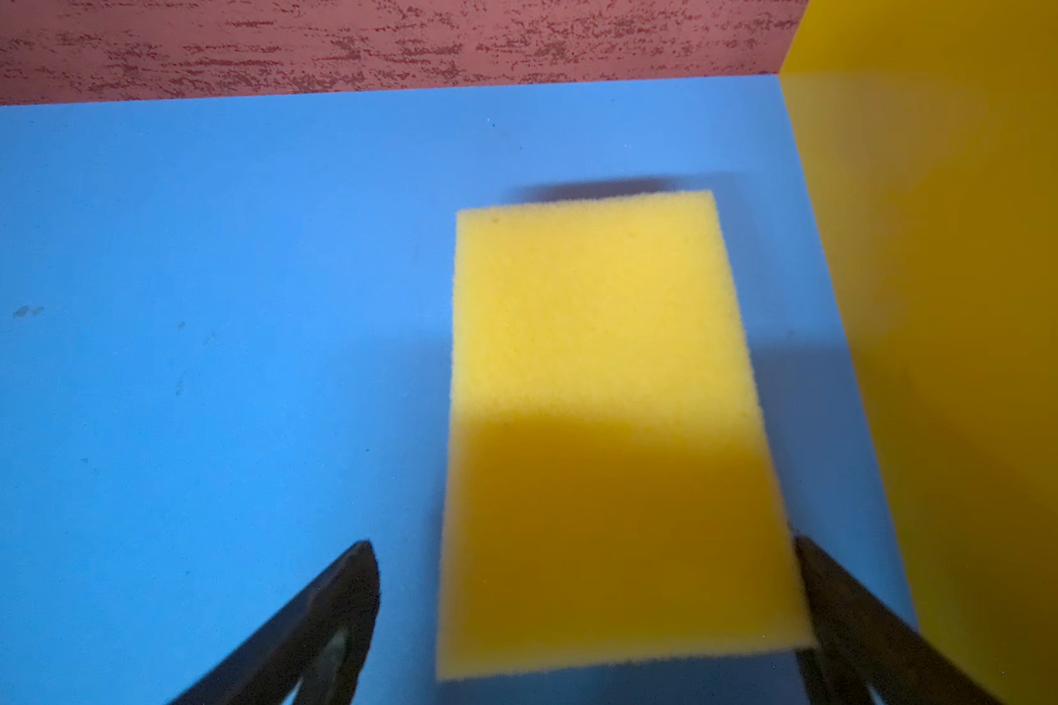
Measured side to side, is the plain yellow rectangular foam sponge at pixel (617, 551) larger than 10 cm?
No
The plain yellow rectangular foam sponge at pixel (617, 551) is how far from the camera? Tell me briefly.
Maybe 8.5 cm.
